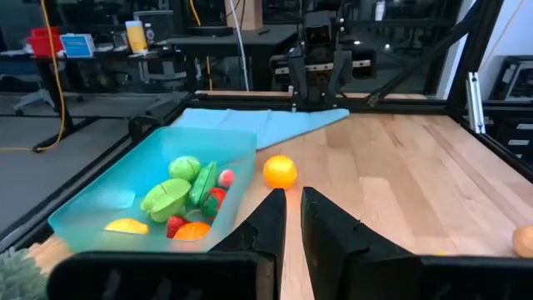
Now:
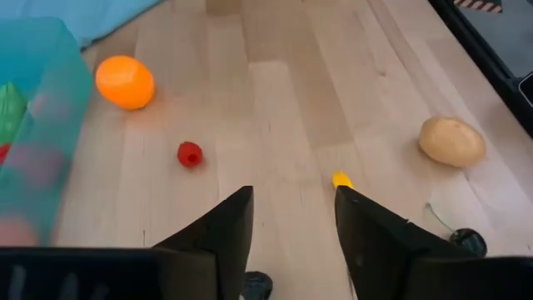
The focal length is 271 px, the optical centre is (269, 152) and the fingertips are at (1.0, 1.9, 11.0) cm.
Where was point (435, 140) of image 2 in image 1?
[528, 243]
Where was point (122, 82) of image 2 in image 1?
[280, 171]
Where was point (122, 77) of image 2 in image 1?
[283, 167]
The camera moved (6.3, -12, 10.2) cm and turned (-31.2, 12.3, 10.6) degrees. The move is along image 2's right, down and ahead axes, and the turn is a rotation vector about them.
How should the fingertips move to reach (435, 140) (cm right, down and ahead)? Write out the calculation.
Same point in image 1: (528, 243)
Lens distortion: small
With the camera's turn undone = (528, 243) rotated by (31.2, -12.3, -10.6) degrees = (435, 51)
Parallax in y = 51 - 140 = -89 px
Pixels from centre = 51 - 152 = -101 px
Depth = (focal length * move down - pixels from centre * move ahead) / parallax = (271 * (-12) - (-101) * 10.2) / (-89) = (-3252 - (-1030.2)) / (-89) = -2221.8 / (-89) = 25.0 cm
Right of the camera: about 15.6 cm
Down from the camera: about -1.2 cm
From the fingertips = (right, down, depth) - fingertips = (15.6, -1.2, 25.0) - (1.0, 1.9, 11.0) = (14.6, -3.1, 14.0) cm
If I closed now, would that point be between the fingertips? no
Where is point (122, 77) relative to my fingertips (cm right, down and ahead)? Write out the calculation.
Same point in image 1: (283, 167)
Lens distortion: small
With the camera's turn undone = (283, 167) rotated by (31.2, -12.3, -10.6) degrees = (209, 10)
Parallax in x = 209 - 122 = 87 px
Pixels from centre = 209 - 269 = -60 px
Depth = (focal length * move right - pixels from centre * move ahead) / parallax = (271 * 6.3 - (-60) * 10.2) / 87 = (1707.3 - (-612)) / 87 = 2319.3 / 87 = 26.7 cm
Right of the camera: about -14.6 cm
Down from the camera: about -7.6 cm
From the fingertips = (right, down, depth) - fingertips = (-14.6, -7.6, 26.7) - (1.0, 1.9, 11.0) = (-15.6, -9.5, 15.7) cm
If I closed now, would that point be between the fingertips? no
